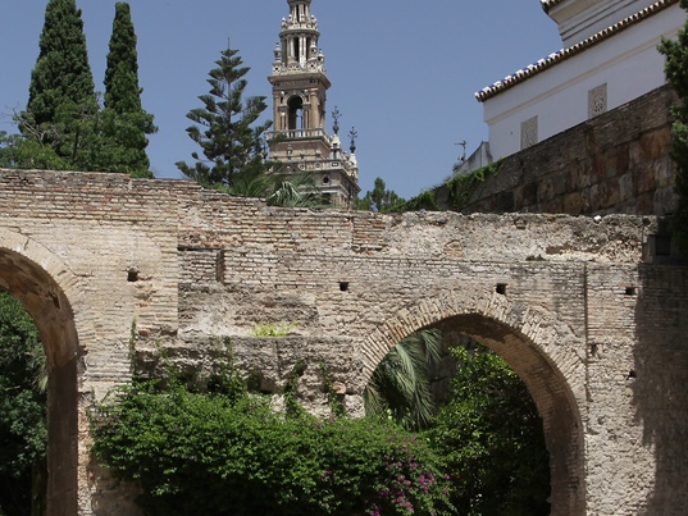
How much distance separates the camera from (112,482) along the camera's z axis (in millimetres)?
17856

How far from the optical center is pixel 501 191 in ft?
82.5

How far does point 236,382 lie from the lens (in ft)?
59.2

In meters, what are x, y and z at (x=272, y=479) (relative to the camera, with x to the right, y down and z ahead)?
(-0.69, 2.14, 17.30)

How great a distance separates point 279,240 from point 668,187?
534 cm

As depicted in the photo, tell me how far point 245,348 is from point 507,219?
12.7ft

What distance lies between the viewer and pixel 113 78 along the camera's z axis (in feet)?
135

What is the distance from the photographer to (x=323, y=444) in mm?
17421

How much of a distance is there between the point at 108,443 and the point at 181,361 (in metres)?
1.10

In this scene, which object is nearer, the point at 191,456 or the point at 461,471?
the point at 191,456

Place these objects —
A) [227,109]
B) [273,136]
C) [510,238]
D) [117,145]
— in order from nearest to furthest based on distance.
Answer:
[510,238], [117,145], [227,109], [273,136]

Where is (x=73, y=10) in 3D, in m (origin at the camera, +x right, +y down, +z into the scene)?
(-6.01, -5.50, 39.85)

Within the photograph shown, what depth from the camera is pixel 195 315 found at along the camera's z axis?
729 inches

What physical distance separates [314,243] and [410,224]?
3.95ft

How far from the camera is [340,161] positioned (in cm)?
6751

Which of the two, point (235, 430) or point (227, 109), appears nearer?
point (235, 430)

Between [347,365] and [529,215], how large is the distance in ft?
10.9

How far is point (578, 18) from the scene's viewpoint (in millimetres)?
28563

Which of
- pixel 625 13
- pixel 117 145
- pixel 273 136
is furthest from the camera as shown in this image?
pixel 273 136

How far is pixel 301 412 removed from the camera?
17.9 meters

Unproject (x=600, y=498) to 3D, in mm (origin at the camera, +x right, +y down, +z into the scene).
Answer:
(2820, 2651, 19813)

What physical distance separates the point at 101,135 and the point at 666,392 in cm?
1733

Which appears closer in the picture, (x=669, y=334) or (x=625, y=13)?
(x=669, y=334)
